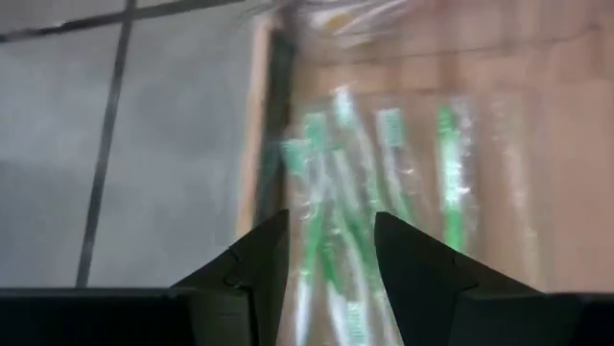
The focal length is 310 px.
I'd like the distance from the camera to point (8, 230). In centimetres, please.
162.5 centimetres
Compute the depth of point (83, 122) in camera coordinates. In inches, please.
63.0 inches
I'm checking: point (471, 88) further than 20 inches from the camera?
no
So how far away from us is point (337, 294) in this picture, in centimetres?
22.2 centimetres
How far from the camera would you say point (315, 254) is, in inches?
9.2 inches
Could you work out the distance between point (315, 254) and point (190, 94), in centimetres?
137.0 centimetres
